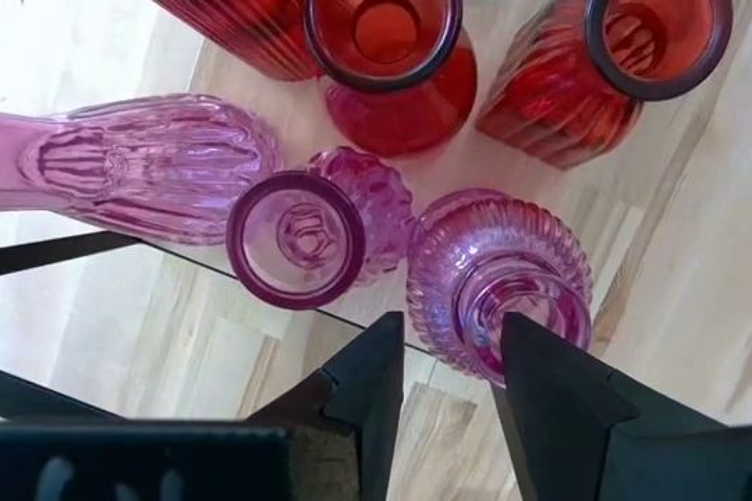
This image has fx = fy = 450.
1. how far in front of the tool tip is the ribbed pink vase @ <499, 279>, along the approach
Tell me briefly.
Around 0.6 centimetres forward.
2. Where's the smaller pink vase @ <304, 238> relative to you, gripper frame, all three ways? Reply in plain English.
4.0 centimetres to the left, 1.8 centimetres up and 1.8 centimetres forward to reach the smaller pink vase @ <304, 238>.
3. Work out how far left or right the red vases @ <386, 63> is from the claw. Answer in a sentence.
It comes to 1.9 centimetres to the left.
4. Could you estimate how far the red vases @ <386, 63> is from the camera? Tell me briefly.
About 12.5 centimetres from the camera.
